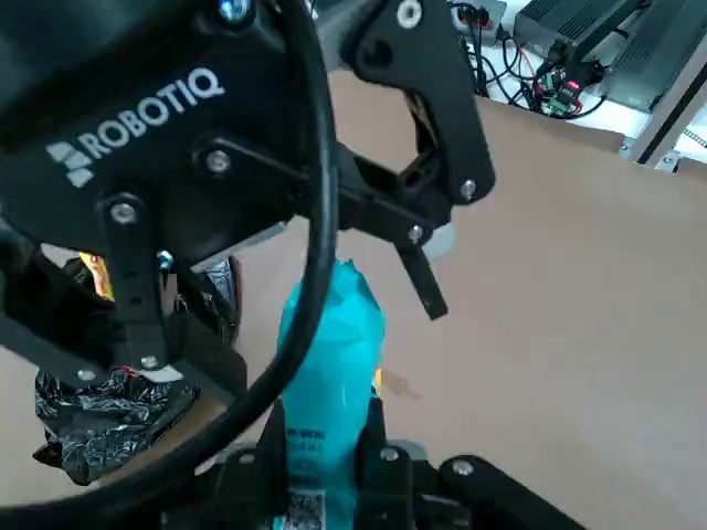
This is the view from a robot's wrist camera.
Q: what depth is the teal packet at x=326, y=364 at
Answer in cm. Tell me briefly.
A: I'd estimate 12.1cm.
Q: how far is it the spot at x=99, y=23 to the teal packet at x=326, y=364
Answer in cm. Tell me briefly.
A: Approximately 9.4cm.
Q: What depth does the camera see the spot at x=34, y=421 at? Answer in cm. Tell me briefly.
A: Estimated at 67.4cm.
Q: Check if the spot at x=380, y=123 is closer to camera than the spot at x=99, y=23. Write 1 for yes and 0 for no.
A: 0
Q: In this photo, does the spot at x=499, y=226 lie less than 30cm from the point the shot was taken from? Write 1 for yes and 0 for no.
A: 0
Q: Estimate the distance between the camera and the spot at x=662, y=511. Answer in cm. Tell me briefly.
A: Close to 46.8cm.
